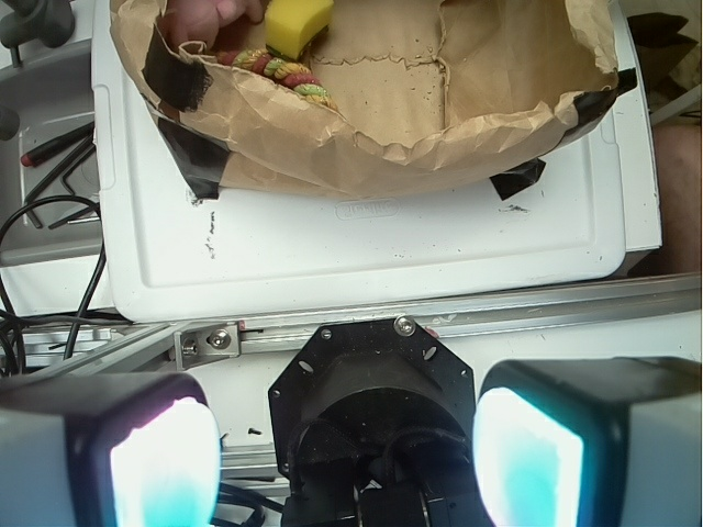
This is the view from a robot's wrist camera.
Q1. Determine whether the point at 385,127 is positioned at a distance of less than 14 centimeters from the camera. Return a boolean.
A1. False

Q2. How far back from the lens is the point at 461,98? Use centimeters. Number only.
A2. 25.9

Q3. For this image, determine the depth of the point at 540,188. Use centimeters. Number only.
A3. 29.3

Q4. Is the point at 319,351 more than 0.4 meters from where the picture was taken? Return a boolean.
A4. False

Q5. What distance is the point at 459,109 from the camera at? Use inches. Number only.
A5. 10.2

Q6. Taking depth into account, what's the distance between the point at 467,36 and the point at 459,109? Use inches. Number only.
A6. 2.1

